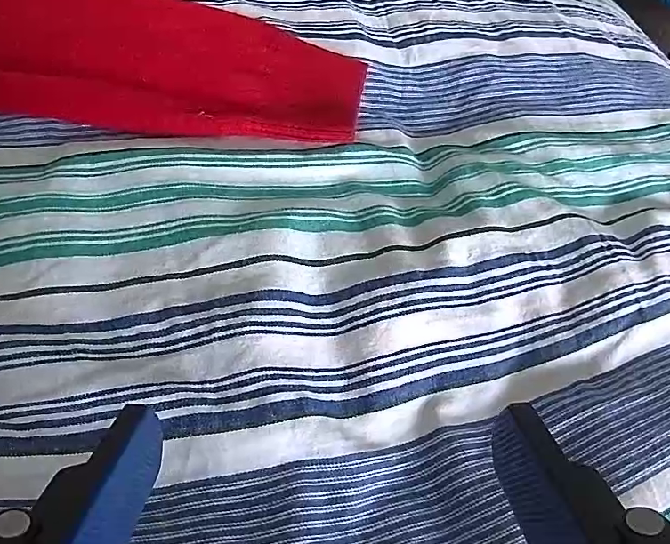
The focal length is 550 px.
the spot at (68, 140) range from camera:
21.5cm.
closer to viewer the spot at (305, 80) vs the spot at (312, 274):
The spot at (312, 274).
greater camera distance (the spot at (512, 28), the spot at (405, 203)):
The spot at (512, 28).
